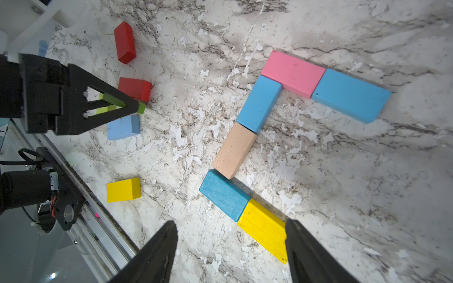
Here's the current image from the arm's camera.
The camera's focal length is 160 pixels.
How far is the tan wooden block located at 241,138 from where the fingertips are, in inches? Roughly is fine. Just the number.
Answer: 4
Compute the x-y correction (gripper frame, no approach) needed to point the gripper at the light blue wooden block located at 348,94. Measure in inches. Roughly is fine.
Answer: right: 4; up: 2
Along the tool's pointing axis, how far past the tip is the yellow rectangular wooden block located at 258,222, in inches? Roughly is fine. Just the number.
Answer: 2
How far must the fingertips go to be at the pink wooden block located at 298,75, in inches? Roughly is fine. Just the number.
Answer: 6
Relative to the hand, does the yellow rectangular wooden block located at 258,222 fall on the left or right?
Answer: right
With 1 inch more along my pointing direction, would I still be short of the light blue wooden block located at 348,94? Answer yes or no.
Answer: Yes.
